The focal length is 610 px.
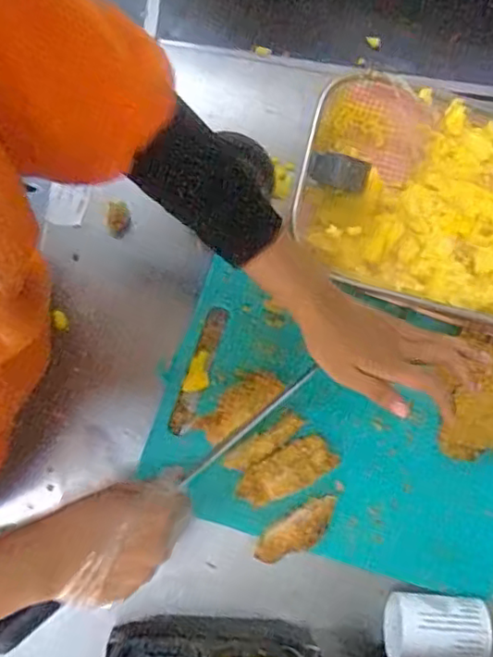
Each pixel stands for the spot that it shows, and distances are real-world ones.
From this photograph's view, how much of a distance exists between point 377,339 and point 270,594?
0.834ft

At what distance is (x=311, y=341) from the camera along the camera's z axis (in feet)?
1.614

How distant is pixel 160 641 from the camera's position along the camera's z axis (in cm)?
53.8

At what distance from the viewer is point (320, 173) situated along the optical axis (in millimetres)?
568

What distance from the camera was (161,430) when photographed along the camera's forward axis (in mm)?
571

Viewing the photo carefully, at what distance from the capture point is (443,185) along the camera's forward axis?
574 mm

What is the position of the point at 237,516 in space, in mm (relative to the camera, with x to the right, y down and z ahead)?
(-7, 166, 549)

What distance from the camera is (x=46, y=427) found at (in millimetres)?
566

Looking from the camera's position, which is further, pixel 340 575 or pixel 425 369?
pixel 340 575

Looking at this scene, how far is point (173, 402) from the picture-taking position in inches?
22.79

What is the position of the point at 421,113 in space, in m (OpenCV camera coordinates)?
(0.175, -0.215, 0.590)

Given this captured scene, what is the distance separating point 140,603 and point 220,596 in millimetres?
69

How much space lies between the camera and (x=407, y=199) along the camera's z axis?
1.905 ft

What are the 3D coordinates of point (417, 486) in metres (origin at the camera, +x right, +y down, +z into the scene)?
(0.164, 0.150, 0.575)

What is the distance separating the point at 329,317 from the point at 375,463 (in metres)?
0.175

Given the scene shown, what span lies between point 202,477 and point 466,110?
430mm

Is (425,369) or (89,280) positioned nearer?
(425,369)

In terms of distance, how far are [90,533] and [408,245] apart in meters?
0.367

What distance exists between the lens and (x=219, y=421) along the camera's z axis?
56.1cm

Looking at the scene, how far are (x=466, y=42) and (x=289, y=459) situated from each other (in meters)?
0.529
